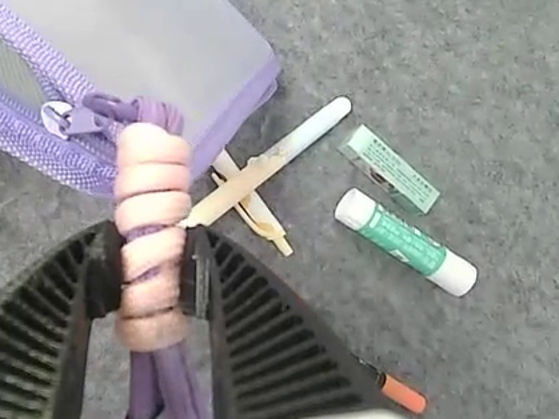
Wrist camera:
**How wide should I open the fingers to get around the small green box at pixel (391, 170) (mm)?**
19 millimeters.

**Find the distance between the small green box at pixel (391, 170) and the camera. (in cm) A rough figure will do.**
34 centimeters.

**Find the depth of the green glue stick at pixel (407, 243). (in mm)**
323 millimeters.

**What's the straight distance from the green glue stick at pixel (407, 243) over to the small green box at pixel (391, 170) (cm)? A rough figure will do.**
4 centimeters.

